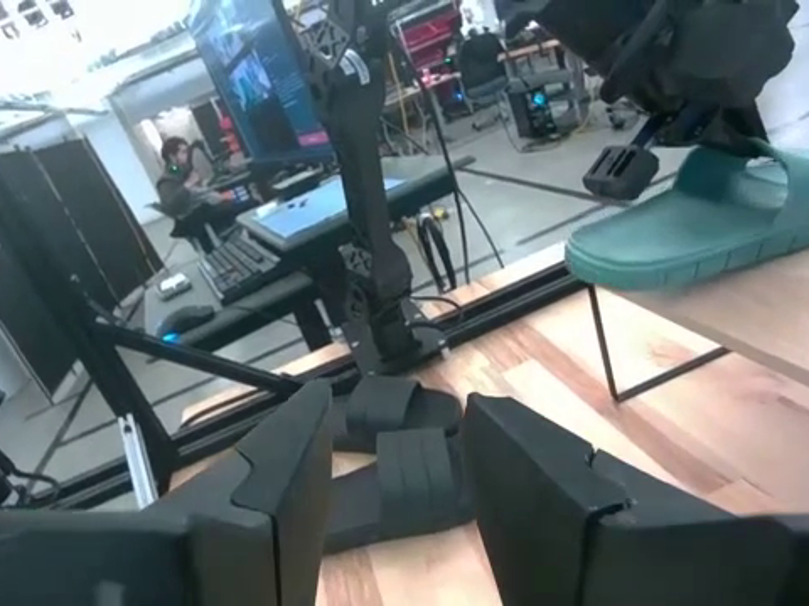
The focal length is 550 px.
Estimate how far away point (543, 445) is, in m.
0.076
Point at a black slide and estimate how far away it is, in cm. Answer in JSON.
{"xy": [400, 499], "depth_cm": 48.9}
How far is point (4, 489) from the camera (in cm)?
77.1
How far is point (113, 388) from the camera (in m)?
0.707
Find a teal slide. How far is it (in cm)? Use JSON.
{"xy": [744, 212], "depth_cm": 41.3}
